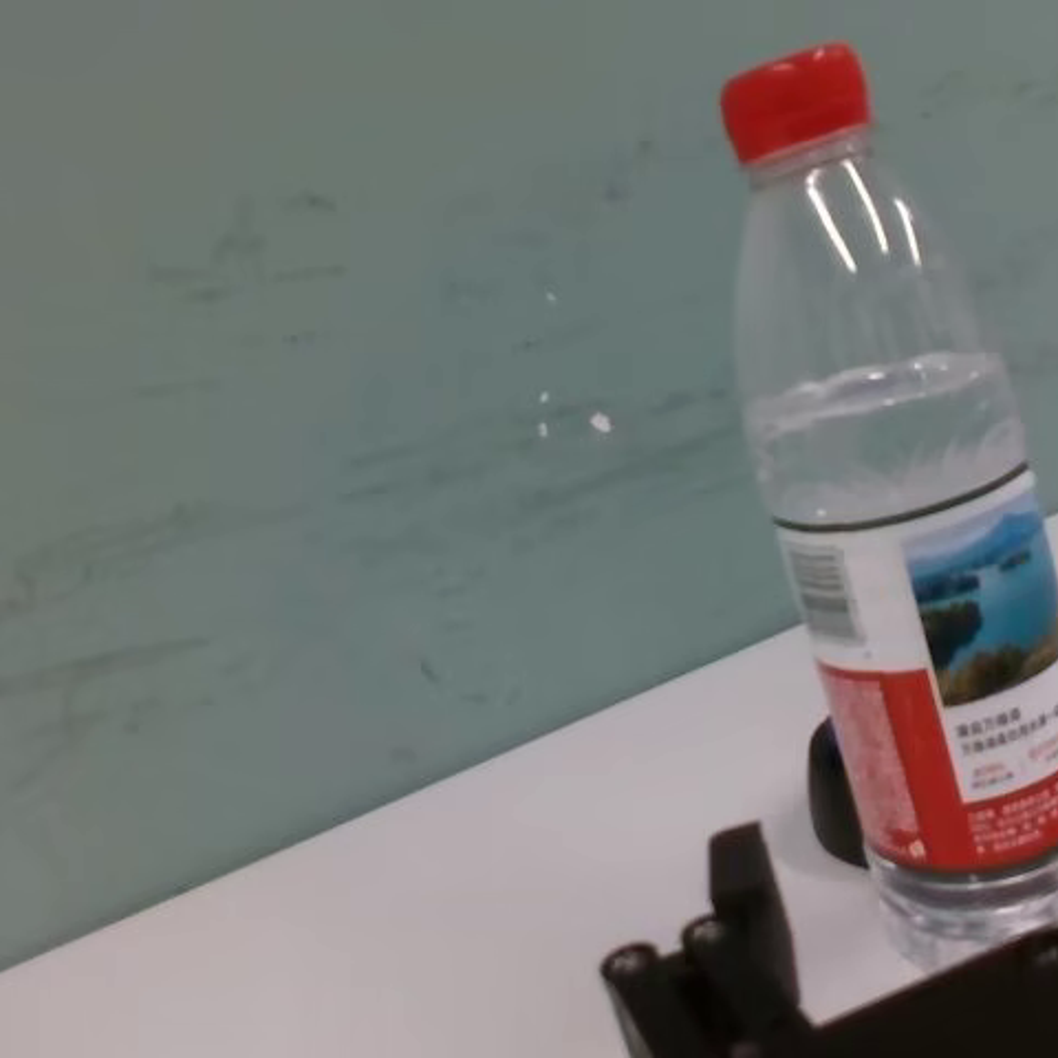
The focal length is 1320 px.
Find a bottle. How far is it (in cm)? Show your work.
Pixel: (887, 441)
Edges: (780, 535), (1026, 464)
Apparent size = sqrt((1026 - 780)**2 + (535 - 464)**2) = 256 px
Real size ~ 5.8 cm
Distance = focal length * real size / apparent size = 1320 * 5.8 / 256 = 29.9 cm
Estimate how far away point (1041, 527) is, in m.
0.31
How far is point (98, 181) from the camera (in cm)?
48.3
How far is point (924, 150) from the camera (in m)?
0.64
